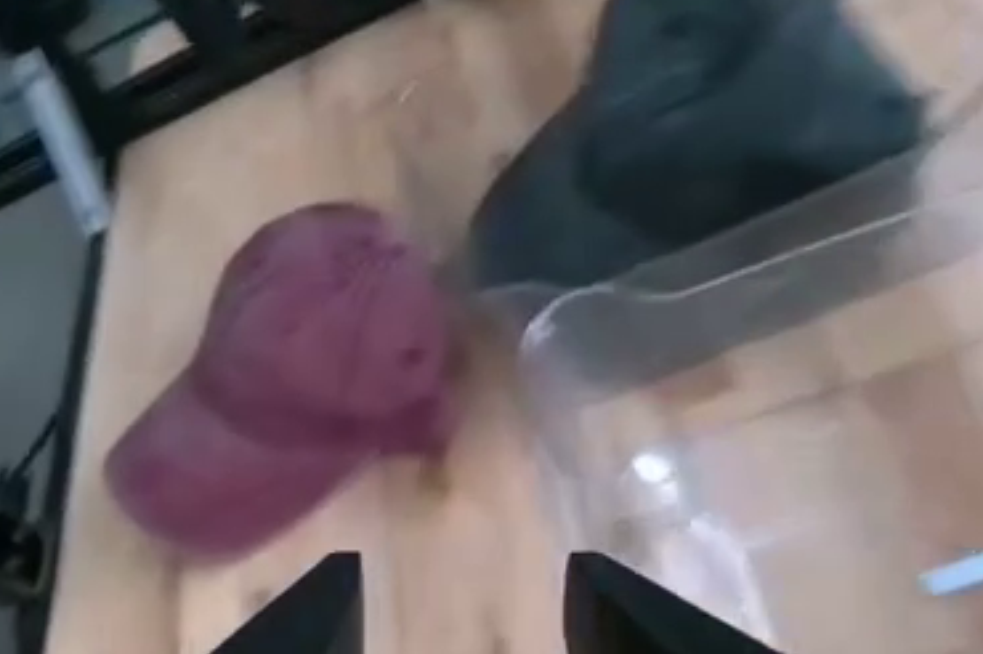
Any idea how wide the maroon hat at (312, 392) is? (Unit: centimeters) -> Approximately 13.5 cm.
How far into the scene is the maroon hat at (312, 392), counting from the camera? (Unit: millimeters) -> Approximately 430 mm.
